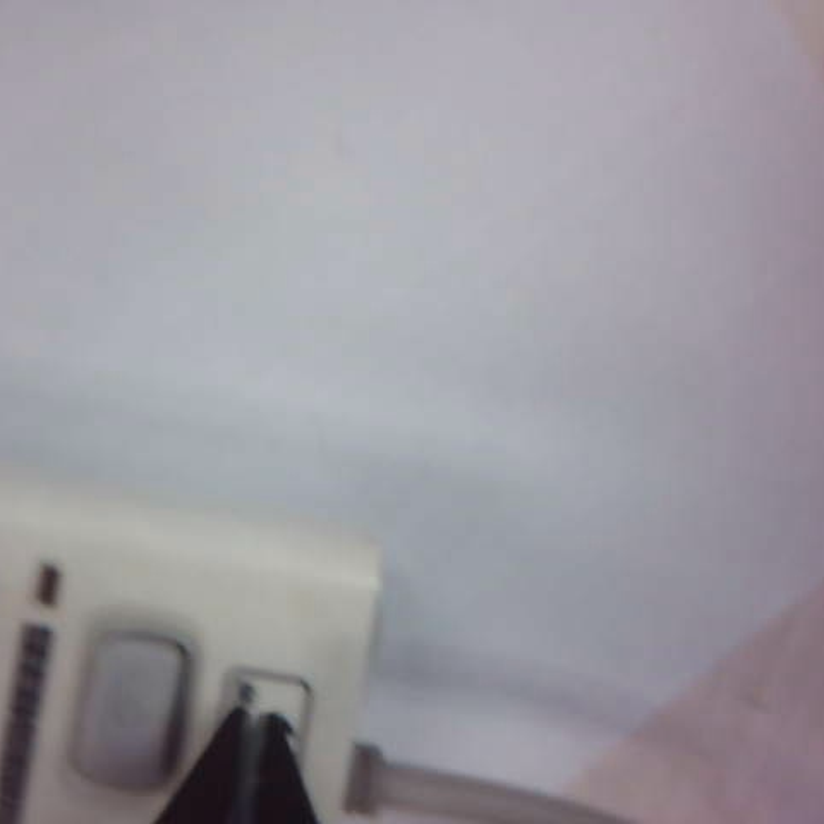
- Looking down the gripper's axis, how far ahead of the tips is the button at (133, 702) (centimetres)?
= 1.3
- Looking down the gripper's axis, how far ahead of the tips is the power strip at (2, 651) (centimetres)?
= 1.5
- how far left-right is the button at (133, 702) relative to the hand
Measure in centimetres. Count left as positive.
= 1.9
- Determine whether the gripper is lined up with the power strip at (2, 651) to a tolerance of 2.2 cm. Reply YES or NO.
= NO
